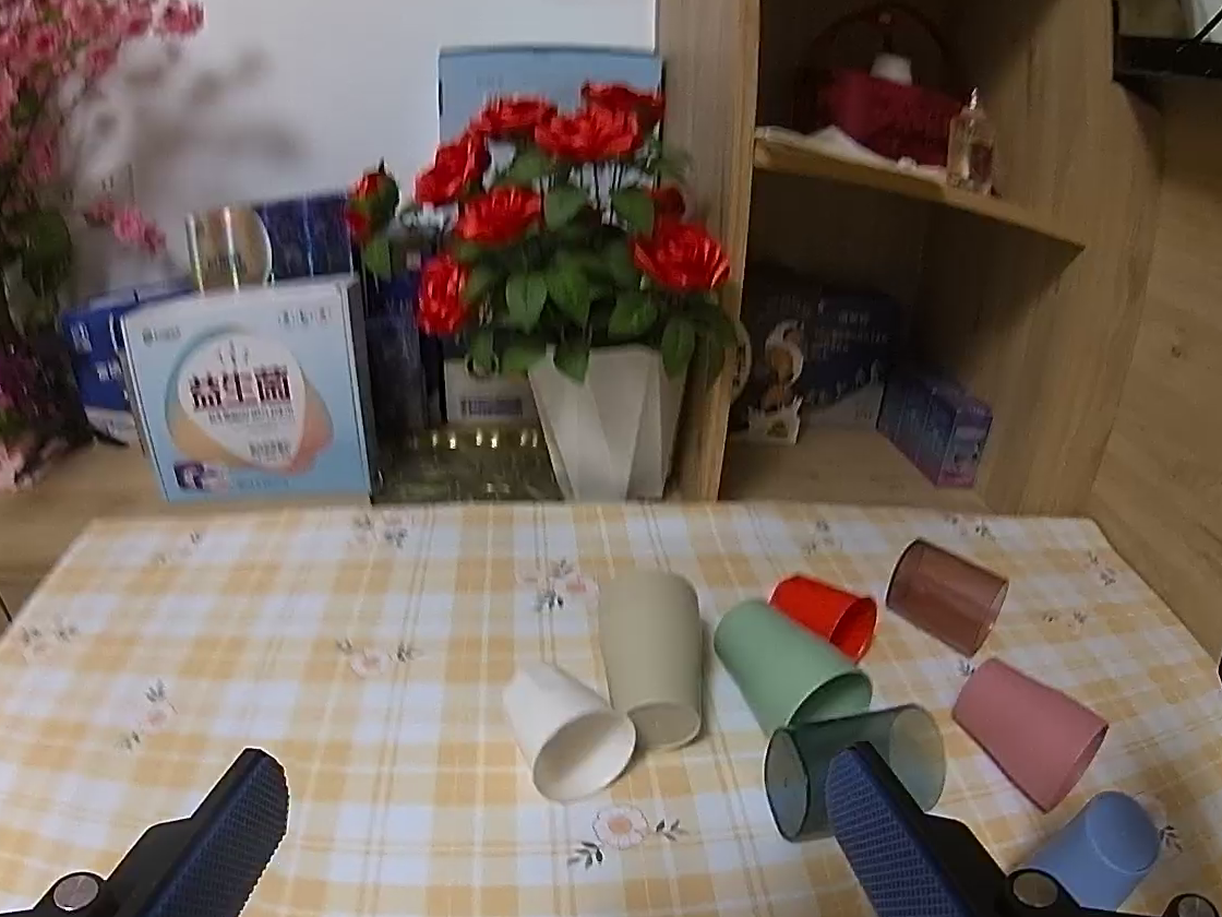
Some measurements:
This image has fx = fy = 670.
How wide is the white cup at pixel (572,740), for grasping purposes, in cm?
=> 5.5 centimeters
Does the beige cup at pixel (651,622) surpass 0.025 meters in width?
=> yes
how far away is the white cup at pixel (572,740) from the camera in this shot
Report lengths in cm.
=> 36.6 centimeters
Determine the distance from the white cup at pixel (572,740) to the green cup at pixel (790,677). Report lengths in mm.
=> 136 millimeters
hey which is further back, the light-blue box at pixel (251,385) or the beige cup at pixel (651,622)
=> the light-blue box
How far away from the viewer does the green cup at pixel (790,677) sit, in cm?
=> 38.2 centimeters
